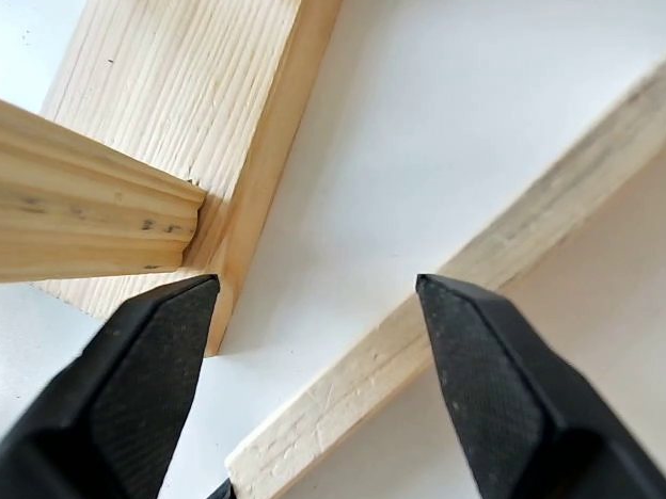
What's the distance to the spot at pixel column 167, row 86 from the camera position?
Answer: about 153mm
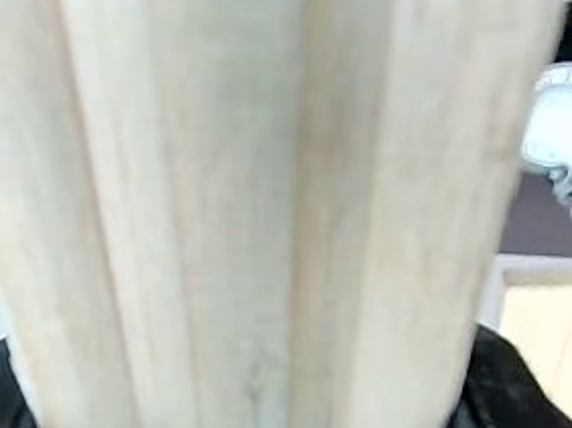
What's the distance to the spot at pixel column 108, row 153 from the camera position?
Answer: about 49mm
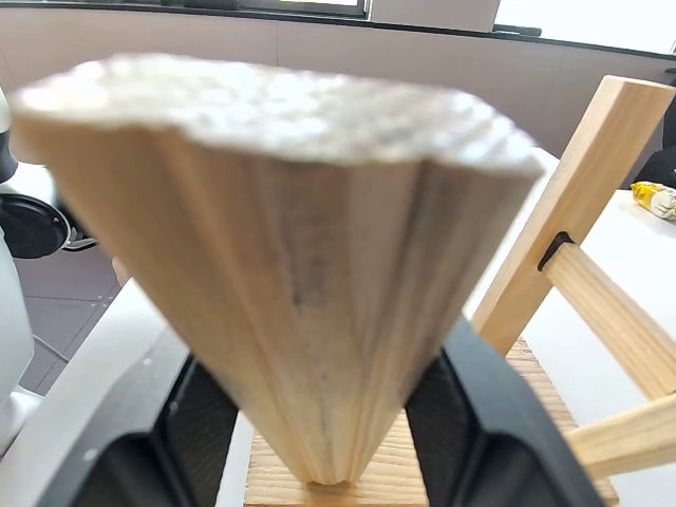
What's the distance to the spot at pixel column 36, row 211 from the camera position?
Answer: about 259mm
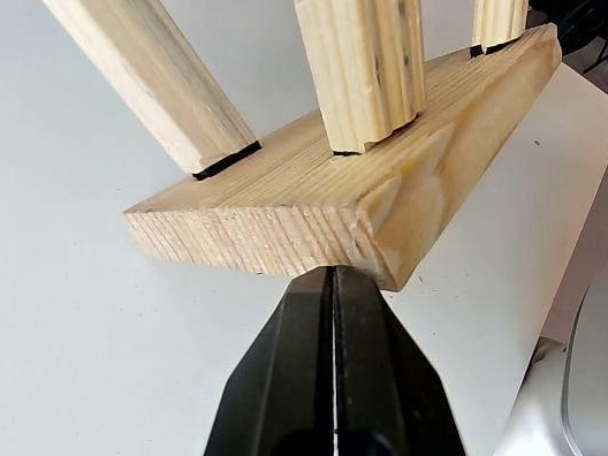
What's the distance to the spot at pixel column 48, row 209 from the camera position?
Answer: about 177mm
